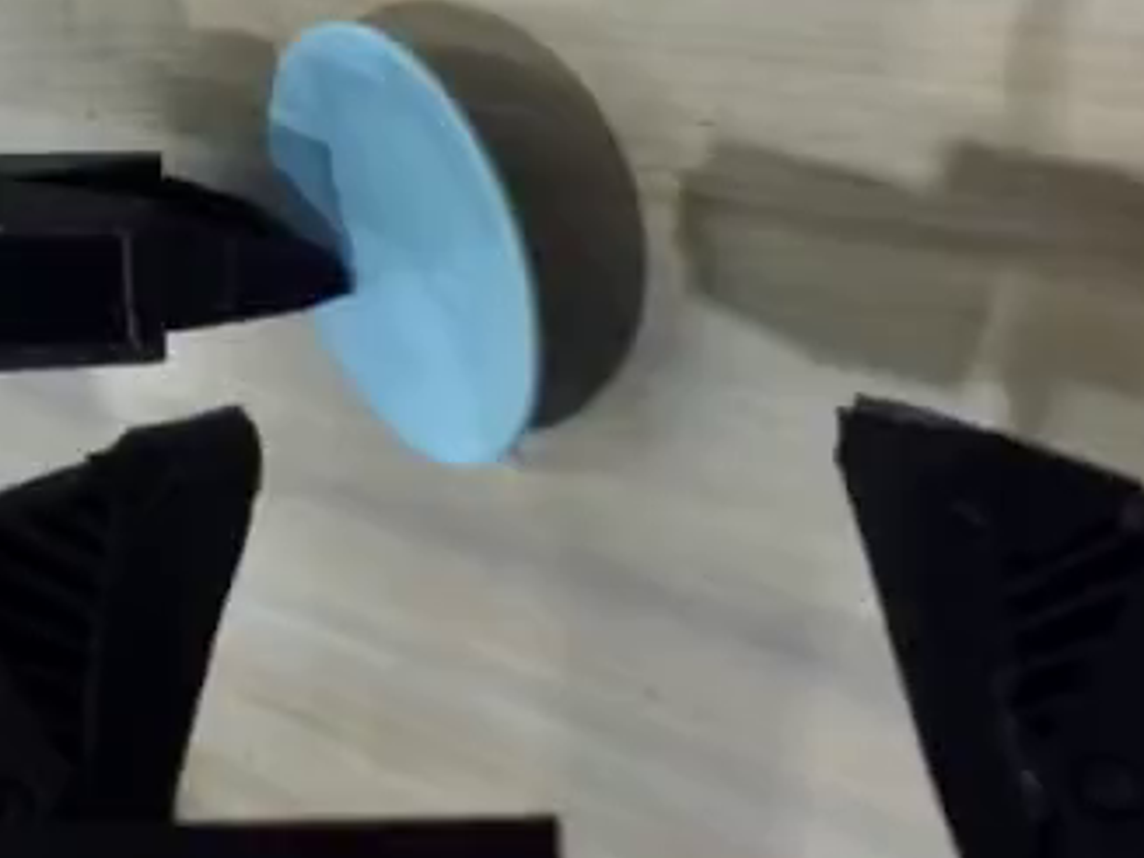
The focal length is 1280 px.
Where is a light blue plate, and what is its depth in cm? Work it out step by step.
Location: (372, 141)
Edge pixels: (353, 25), (467, 462)
Span in pixels = √((467 − 353)² + (462 − 25)²) = 452 px
Real span ≈ 11.1 cm
Distance = focal length × real span ÷ span in pixels = 1280 × 11.1 ÷ 452 = 31.4 cm
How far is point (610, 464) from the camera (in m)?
0.333
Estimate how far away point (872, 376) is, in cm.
28.3
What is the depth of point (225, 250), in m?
0.317
